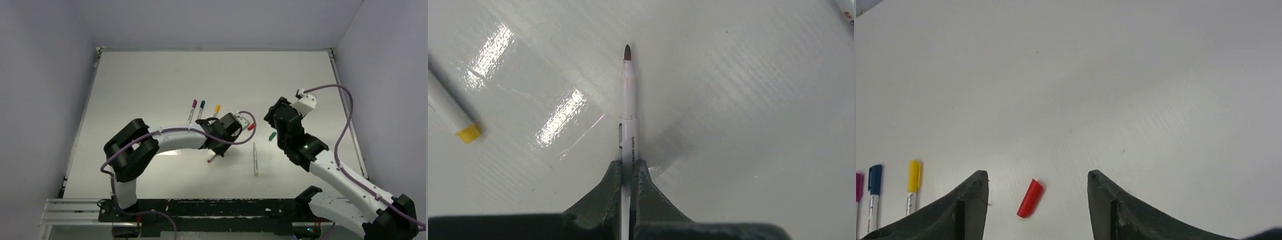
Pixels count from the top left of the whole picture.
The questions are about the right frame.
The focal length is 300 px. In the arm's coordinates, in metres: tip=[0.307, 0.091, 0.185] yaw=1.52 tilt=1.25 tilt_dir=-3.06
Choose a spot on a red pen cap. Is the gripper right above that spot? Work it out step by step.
Red pen cap: pixel (1030, 198)
Where the gripper would land: (1102, 212)
Error right in the image ~ -0.072 m
Error up in the image ~ 0.017 m
Image right, in the arm's axes = (cos(yaw), sin(yaw)) = (cos(1.52), sin(1.52)) = (0.051, 0.999)
Image up, in the arm's axes = (-sin(yaw), cos(yaw)) = (-0.999, 0.051)
Move = error right * image right + error up * image up = -0.072 * (0.051, 0.999) + 0.017 * (-0.999, 0.051) = (-0.021, -0.071) m
New position = tip + move = (0.307, 0.091) + (-0.021, -0.071) = (0.286, 0.020) m
Length of the move = sqrt((-0.021)**2 + (-0.071)**2) = 0.074 m
Lined up (within 0.02 m)? 0.074 >= 0.02, so no
